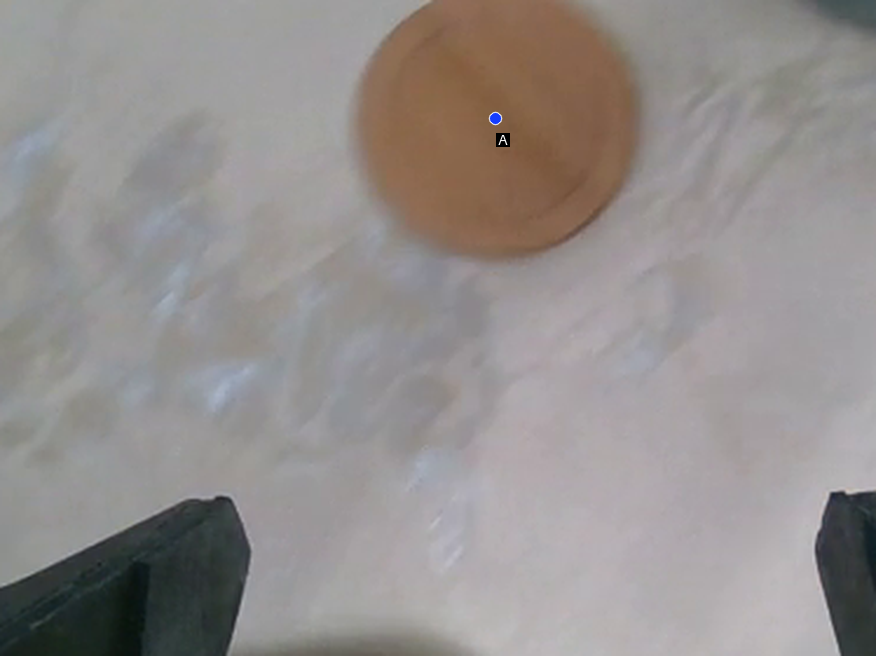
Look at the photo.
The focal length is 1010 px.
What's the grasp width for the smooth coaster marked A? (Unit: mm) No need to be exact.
92 millimeters.

